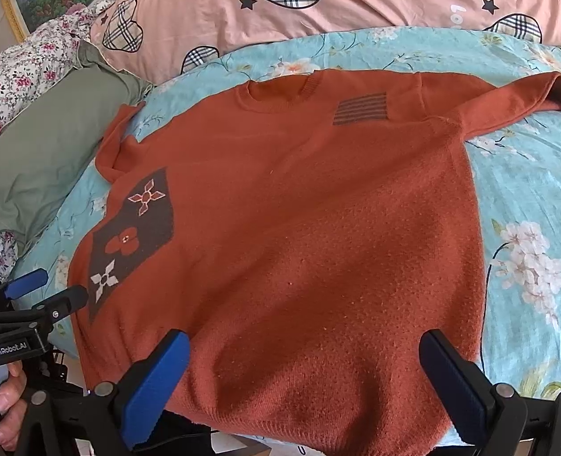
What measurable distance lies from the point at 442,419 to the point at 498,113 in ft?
1.070

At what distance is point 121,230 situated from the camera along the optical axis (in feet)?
1.112

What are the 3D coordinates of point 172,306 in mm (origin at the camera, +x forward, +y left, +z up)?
(236, 103, -71)

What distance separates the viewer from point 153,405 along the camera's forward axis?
0.071 metres

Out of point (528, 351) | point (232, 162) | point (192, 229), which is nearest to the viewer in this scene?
point (528, 351)

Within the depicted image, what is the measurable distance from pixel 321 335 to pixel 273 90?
43.2 centimetres

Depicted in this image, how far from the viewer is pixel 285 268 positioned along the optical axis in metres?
0.197

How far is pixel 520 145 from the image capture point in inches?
8.03

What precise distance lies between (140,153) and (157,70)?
414 mm

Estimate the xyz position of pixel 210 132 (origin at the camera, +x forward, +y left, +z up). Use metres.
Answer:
(0.422, 0.116, 0.158)

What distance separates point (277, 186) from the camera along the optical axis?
0.287 metres

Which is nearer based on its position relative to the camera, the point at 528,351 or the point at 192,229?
the point at 528,351

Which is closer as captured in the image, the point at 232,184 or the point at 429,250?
the point at 429,250

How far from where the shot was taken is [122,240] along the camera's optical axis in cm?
32.4

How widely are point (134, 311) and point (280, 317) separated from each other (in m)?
0.165

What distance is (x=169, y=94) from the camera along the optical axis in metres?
0.631

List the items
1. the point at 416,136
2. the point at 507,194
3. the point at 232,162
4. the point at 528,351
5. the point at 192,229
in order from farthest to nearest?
the point at 232,162 → the point at 192,229 → the point at 416,136 → the point at 507,194 → the point at 528,351

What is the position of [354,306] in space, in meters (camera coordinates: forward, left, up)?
(0.158, -0.045, -0.047)

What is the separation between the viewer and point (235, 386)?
0.174 meters

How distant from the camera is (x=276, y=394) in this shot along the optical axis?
15.5 cm

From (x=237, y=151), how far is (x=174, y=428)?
1.375ft

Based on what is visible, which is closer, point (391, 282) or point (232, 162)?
point (391, 282)

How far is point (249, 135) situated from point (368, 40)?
1.239 feet
